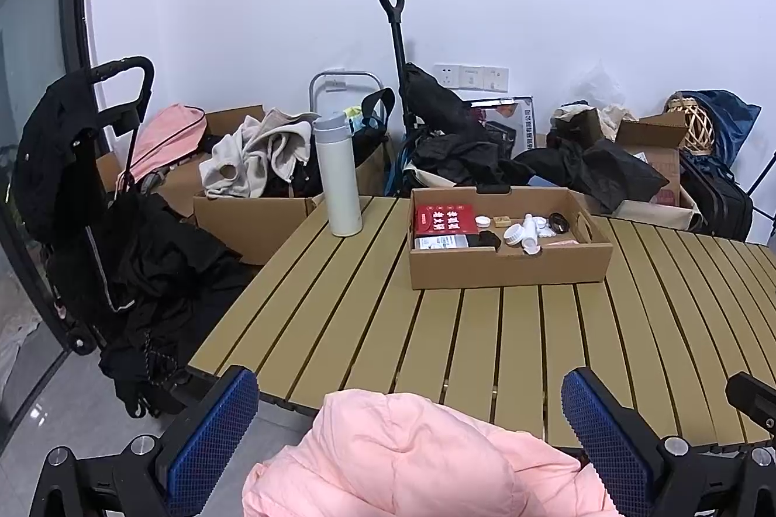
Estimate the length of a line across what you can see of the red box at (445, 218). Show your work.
Real size ~ 10.5 cm
Edge pixels: (415, 220), (475, 218)
Size in the image = sqrt((475 - 415)**2 + (220 - 218)**2) = 60 px
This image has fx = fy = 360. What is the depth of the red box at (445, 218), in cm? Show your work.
Depth = focal length * real size / size in the image = 360 * 10.5 / 60 = 63.0 cm
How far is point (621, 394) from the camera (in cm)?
35.7
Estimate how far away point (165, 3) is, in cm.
103.4
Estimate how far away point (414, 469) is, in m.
0.251
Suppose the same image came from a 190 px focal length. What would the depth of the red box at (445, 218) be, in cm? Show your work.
Depth = focal length * real size / size in the image = 190 * 10.5 / 60 = 33.2 cm
